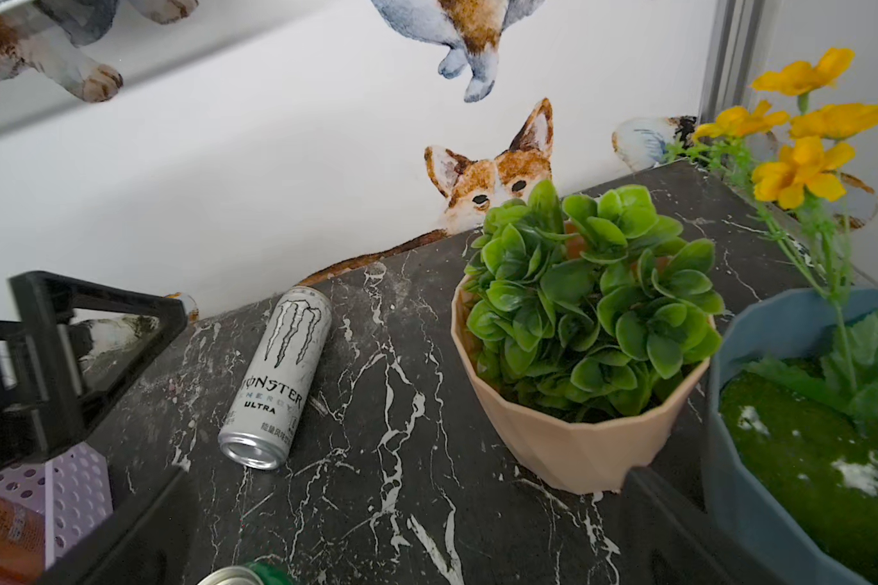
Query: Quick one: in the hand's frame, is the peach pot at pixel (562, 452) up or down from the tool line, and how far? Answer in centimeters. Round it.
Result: It's 11cm down in the gripper's frame.
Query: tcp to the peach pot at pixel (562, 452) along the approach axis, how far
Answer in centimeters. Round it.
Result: 9cm ahead.
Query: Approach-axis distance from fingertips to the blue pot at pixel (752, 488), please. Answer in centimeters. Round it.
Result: The blue pot at pixel (752, 488) is 5cm ahead.
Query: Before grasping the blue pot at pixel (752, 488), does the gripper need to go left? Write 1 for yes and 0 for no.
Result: 0
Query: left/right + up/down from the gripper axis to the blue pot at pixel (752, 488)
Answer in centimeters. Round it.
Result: It's 13cm right and 7cm down in the gripper's frame.
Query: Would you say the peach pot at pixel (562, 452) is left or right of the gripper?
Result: Should be right.
